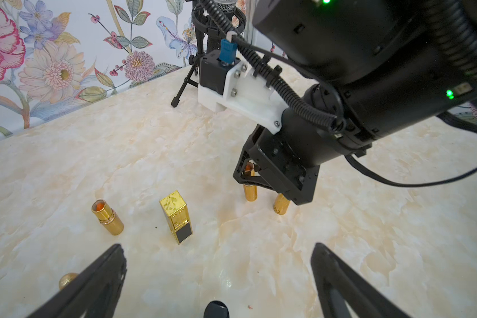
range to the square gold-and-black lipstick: 21.4 cm
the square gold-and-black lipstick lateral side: left
